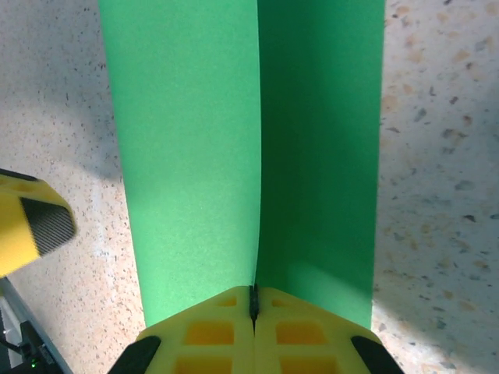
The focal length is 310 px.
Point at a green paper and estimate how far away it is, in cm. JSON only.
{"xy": [321, 46], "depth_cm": 8.9}
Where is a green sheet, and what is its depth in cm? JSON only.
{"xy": [185, 60], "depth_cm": 13.0}
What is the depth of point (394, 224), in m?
0.087
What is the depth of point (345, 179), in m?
0.092
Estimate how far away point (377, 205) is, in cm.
8.9
